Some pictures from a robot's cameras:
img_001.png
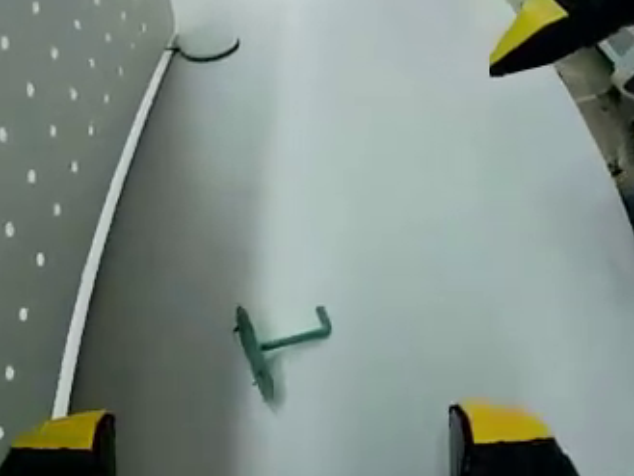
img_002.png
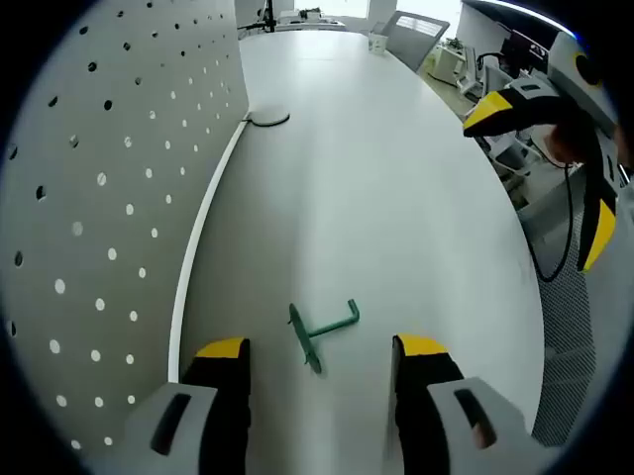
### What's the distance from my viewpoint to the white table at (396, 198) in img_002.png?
177 mm

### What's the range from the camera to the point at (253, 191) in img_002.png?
177 mm

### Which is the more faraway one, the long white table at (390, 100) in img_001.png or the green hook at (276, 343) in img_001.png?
the long white table

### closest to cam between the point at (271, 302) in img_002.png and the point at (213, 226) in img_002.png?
the point at (271, 302) in img_002.png

